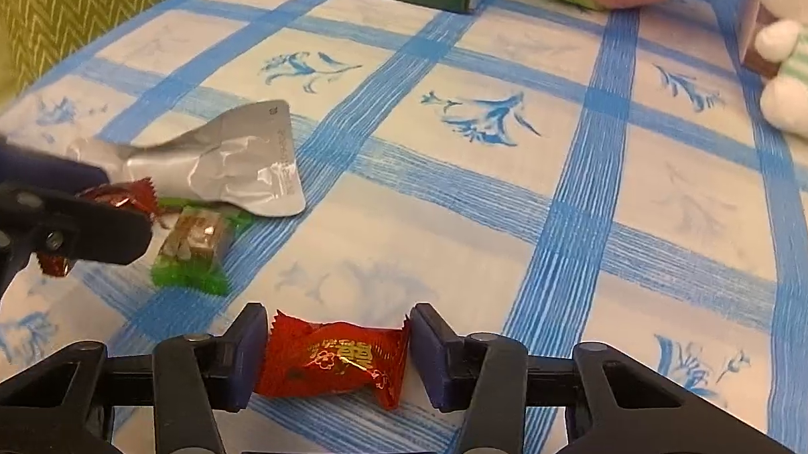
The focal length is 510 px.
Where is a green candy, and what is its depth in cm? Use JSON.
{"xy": [192, 248], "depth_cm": 18.3}
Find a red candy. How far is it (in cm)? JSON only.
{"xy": [332, 359], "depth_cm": 14.4}
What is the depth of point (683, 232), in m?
0.18
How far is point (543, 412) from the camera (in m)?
0.14
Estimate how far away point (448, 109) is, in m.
0.26
